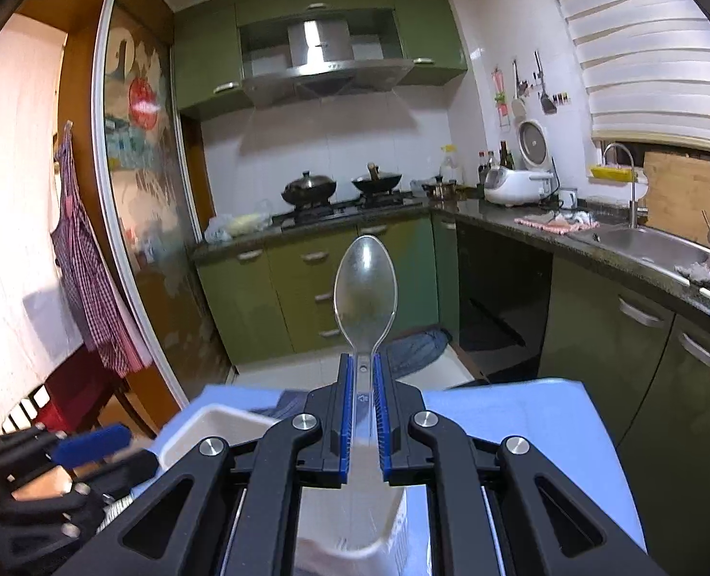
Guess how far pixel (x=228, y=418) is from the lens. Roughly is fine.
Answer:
About 17 centimetres.
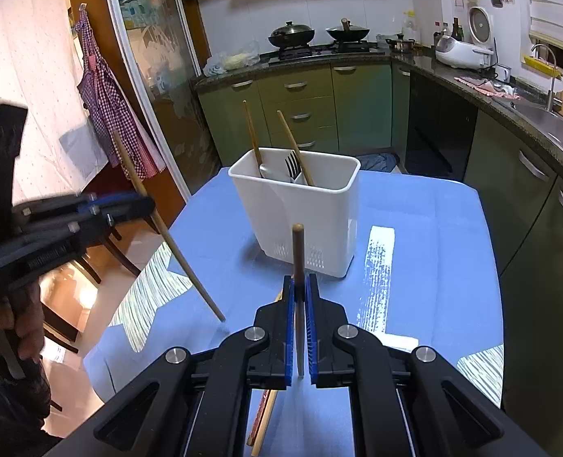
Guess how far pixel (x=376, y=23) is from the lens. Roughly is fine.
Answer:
About 139 centimetres.
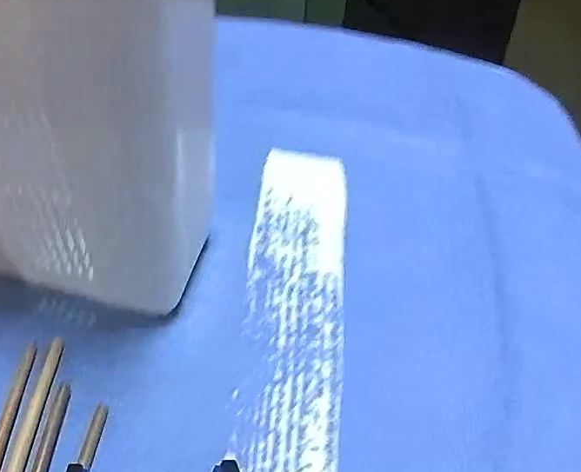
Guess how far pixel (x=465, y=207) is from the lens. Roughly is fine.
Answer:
About 26 centimetres.
